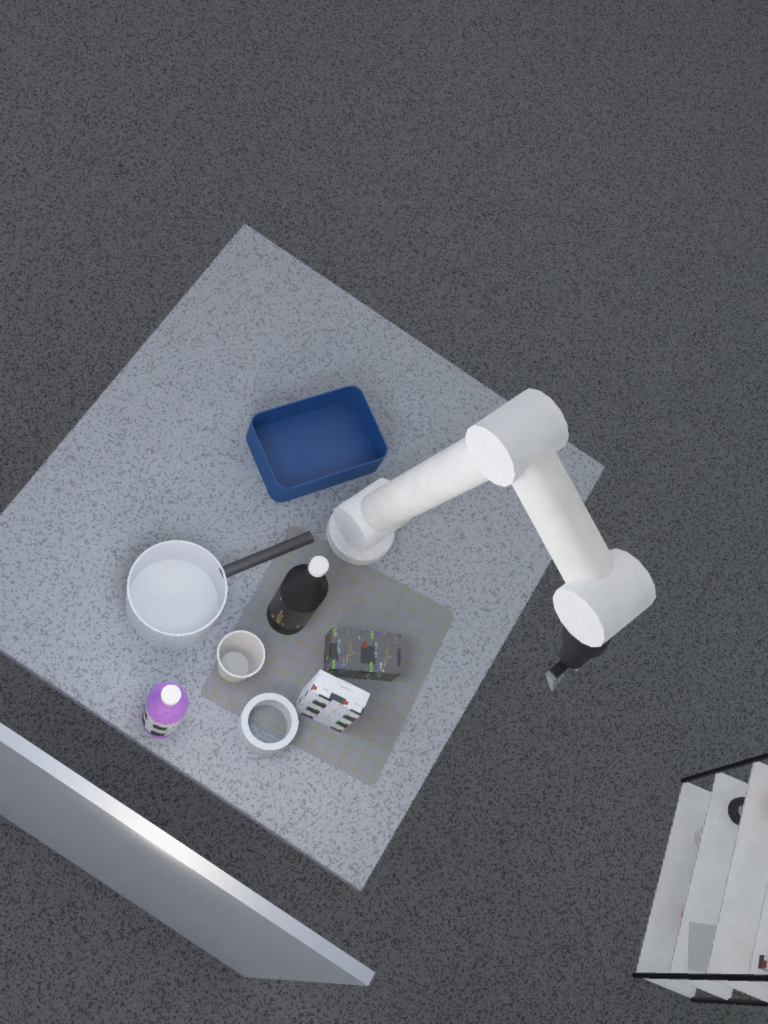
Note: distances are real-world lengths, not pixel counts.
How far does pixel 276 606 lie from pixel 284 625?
52 millimetres

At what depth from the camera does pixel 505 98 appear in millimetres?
3857

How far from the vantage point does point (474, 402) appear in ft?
8.018

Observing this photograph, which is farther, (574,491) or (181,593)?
(181,593)

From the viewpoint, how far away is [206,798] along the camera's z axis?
2891 millimetres

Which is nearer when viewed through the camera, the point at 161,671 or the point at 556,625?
the point at 161,671

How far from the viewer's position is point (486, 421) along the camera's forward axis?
1.619m

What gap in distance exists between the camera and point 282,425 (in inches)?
91.30

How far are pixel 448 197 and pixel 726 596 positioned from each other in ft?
4.738

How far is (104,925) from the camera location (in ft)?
8.994

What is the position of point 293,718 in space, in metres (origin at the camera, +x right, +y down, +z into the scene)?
(-0.156, 0.356, 2.084)

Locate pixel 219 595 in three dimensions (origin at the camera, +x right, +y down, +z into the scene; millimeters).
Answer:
(-293, 149, 2151)

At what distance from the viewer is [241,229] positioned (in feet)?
8.035

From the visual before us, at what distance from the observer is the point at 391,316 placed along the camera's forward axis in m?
3.476

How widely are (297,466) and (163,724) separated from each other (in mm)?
583

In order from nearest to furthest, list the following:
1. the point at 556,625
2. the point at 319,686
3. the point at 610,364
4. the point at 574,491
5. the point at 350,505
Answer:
the point at 574,491 → the point at 319,686 → the point at 350,505 → the point at 556,625 → the point at 610,364

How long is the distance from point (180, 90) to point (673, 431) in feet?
5.806
